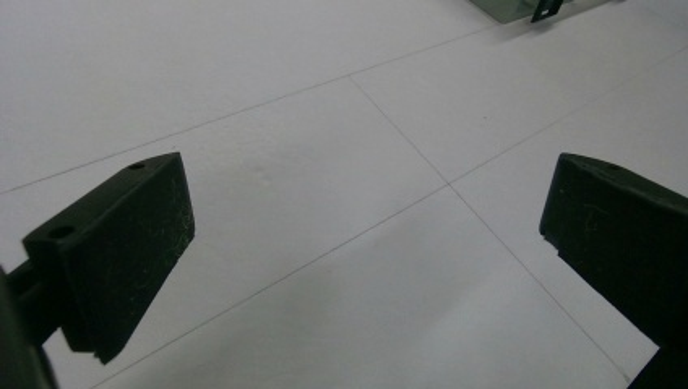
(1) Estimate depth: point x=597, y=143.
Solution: Approximately 0.21 meters.
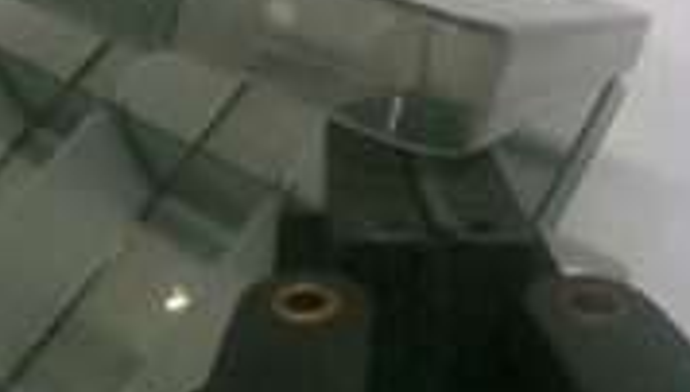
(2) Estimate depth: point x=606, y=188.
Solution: Approximately 0.22 meters.
